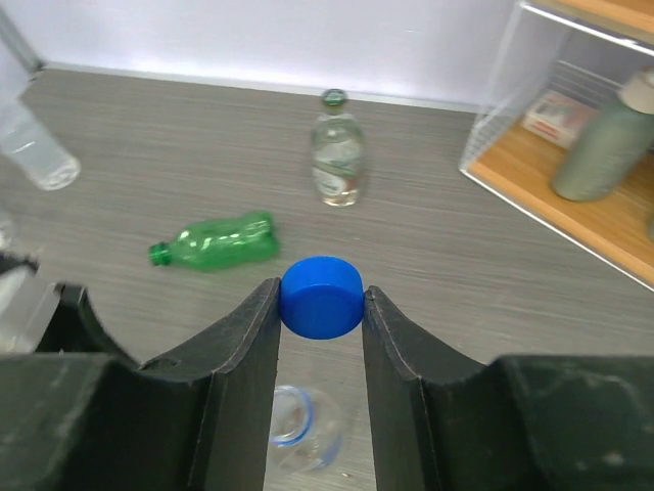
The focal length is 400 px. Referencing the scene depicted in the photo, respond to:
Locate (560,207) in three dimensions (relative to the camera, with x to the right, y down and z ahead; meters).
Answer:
(0.302, -0.049, 0.517)

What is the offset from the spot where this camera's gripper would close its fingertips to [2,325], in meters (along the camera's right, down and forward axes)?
(-0.140, 0.017, 0.024)

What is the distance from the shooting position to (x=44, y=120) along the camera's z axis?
69.2cm

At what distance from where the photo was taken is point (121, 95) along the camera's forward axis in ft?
2.335

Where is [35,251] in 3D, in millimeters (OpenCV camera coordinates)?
(-410, 8, 553)

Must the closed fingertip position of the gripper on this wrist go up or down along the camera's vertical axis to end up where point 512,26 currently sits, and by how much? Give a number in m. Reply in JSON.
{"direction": "up", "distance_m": 0.234}

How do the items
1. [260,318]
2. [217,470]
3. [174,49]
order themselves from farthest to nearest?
[174,49] > [260,318] > [217,470]

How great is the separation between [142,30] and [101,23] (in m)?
0.078

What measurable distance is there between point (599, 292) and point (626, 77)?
29.5 centimetres

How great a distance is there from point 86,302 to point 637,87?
1.746ft

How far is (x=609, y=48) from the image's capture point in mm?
521

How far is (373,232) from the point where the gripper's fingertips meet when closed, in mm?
389

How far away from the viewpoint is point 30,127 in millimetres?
534

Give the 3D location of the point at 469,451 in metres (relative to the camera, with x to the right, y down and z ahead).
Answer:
(0.016, 0.023, 0.044)

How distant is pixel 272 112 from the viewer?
26.07 inches

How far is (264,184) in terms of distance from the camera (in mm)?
585

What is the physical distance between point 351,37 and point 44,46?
0.616 meters

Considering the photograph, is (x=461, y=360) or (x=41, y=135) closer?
(x=461, y=360)

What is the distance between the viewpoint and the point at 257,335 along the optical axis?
0.324 ft

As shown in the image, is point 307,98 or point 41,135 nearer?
point 41,135

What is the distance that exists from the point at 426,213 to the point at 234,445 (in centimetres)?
49.4

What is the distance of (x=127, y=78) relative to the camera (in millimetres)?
736

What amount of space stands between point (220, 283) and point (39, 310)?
1.030 ft

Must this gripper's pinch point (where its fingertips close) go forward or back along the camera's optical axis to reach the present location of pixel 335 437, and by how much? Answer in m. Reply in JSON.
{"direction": "forward", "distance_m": 0.258}

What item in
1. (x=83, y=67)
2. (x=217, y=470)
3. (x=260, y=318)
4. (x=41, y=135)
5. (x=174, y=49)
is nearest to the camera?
(x=217, y=470)

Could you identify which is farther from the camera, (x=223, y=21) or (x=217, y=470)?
(x=223, y=21)

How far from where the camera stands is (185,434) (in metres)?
0.056
